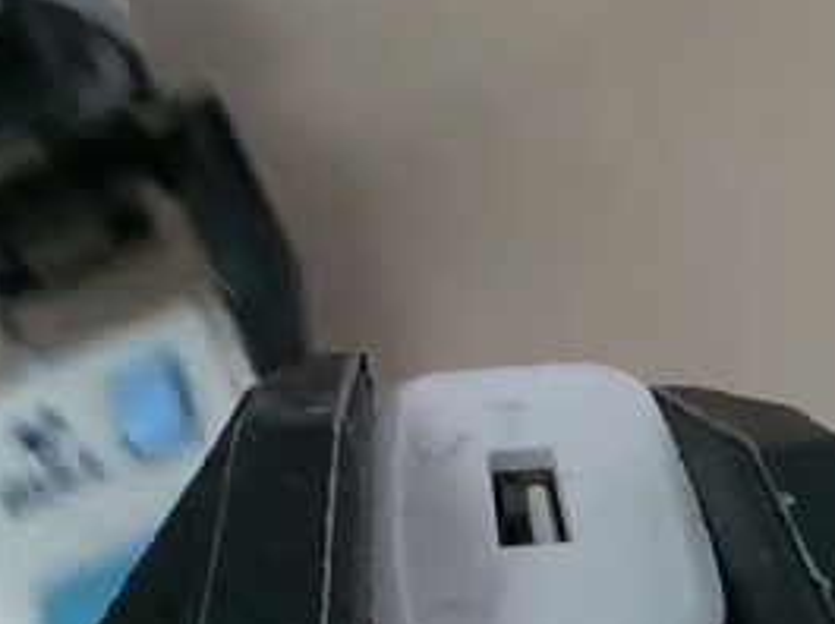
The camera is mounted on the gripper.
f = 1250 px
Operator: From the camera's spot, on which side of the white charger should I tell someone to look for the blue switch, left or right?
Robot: left
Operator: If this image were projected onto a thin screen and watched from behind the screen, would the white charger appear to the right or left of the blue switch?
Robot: left
